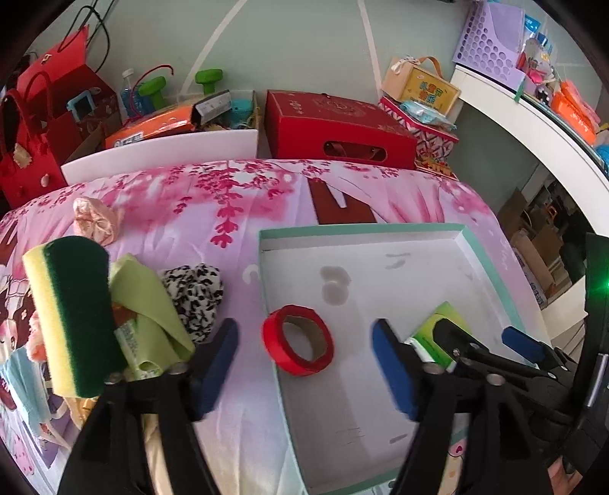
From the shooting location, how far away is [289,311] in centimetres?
16.5

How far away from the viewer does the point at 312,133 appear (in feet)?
1.314

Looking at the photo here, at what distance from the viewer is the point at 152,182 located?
277 mm

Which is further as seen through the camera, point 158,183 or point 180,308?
point 158,183

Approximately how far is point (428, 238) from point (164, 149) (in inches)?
16.79

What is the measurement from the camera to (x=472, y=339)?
0.364ft

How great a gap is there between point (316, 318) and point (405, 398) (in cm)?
11.7

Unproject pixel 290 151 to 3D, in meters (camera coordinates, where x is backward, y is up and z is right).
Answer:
(-0.409, 0.210, -0.025)

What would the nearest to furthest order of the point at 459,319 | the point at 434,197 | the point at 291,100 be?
the point at 459,319, the point at 434,197, the point at 291,100

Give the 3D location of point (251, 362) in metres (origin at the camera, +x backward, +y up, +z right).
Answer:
(-0.172, -0.081, -0.042)

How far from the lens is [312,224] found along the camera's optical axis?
27.3 cm

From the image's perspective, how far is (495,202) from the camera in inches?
43.74

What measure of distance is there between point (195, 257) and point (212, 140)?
219 mm

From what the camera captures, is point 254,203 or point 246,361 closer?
point 246,361

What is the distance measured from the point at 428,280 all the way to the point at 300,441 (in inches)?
8.55

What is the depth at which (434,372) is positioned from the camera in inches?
2.72

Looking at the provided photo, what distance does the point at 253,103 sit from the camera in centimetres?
48.7

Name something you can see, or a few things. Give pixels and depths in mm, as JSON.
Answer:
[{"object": "floral cloth", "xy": [236, 198], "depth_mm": 278}]
